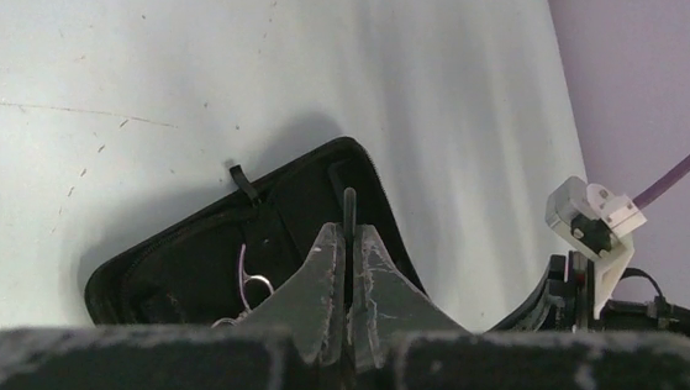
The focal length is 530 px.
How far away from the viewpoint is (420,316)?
8.3 centimetres

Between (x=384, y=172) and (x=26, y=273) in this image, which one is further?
(x=384, y=172)

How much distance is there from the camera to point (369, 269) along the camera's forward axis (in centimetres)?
10.6

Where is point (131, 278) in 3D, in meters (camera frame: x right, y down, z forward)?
(-0.099, 0.038, 0.249)

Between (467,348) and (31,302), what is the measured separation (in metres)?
0.24

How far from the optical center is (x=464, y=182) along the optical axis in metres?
0.53

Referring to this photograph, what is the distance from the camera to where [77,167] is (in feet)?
0.83

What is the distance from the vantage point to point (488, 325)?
0.50 m

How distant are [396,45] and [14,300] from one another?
0.37 m

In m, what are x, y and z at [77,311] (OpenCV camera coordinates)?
(-0.119, 0.052, 0.241)

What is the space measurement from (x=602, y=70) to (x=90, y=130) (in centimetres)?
82.1

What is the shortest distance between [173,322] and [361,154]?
7.03 inches

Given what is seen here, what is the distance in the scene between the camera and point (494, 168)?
0.59 meters

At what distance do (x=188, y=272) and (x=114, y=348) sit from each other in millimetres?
252

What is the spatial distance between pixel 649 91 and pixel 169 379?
923 mm

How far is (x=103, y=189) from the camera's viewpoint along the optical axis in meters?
0.26

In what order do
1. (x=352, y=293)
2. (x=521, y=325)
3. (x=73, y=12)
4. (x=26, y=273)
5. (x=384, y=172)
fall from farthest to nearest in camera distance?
(x=384, y=172) > (x=521, y=325) > (x=73, y=12) > (x=26, y=273) > (x=352, y=293)

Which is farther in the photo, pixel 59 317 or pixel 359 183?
pixel 359 183

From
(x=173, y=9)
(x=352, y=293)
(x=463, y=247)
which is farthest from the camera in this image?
(x=463, y=247)

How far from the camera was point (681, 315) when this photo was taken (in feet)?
1.07

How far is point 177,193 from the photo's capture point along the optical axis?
0.29m

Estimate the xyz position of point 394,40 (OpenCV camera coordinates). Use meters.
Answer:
(0.046, -0.145, 0.489)

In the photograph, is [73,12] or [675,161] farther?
[675,161]
